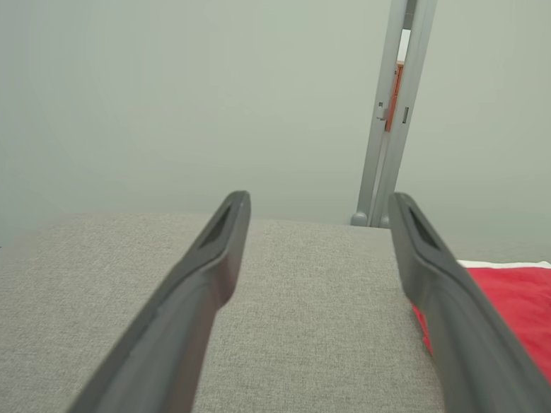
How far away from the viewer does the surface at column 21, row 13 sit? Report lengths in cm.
Roughly 67.7 cm.
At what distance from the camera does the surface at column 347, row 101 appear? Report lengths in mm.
About 714 mm from the camera.
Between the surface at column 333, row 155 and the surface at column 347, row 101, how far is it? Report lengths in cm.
Straight line: 12.3 cm.
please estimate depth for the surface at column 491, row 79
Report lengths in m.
About 0.663 m.
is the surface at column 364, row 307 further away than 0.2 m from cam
yes
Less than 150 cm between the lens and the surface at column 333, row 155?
yes
